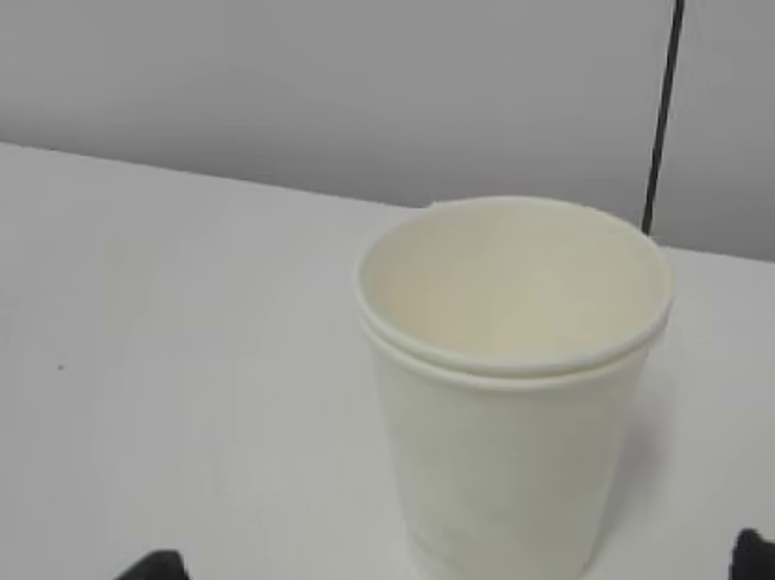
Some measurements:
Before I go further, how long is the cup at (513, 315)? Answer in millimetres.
102mm
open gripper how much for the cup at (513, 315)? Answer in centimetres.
6.2cm
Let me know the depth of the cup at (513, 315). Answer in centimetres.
24.6cm
